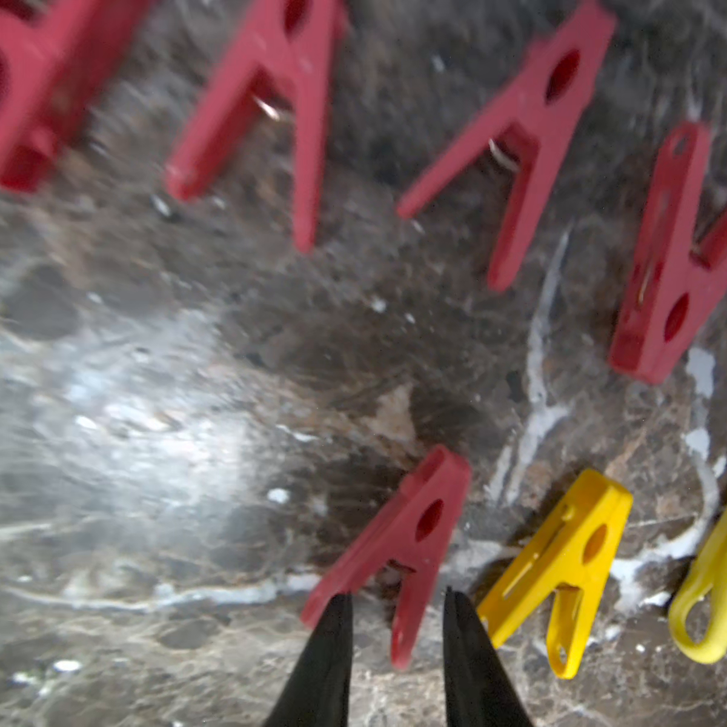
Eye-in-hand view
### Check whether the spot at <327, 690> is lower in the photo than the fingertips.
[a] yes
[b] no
[a] yes

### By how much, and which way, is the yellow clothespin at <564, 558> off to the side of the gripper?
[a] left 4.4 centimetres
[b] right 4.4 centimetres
[b] right 4.4 centimetres

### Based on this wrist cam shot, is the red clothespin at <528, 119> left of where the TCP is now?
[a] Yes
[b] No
[b] No

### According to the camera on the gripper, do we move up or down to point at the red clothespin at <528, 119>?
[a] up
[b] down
[a] up

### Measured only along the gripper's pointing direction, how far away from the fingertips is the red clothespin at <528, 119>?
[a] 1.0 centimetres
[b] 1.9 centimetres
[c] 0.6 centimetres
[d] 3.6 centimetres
[d] 3.6 centimetres

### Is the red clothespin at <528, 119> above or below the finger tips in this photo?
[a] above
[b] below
[a] above

